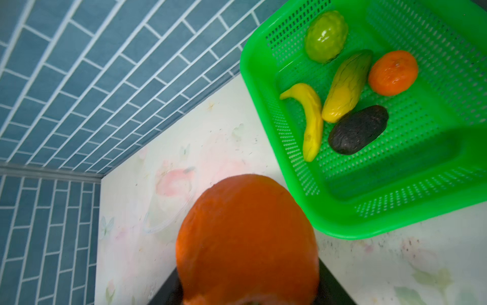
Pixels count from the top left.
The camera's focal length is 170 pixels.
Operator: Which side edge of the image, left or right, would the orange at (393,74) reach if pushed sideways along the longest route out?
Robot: Left.
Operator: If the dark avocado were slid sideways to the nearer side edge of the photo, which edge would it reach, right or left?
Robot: Right.
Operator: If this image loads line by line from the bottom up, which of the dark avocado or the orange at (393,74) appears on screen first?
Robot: The dark avocado.
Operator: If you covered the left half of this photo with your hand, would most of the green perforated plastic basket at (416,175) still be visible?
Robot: Yes.
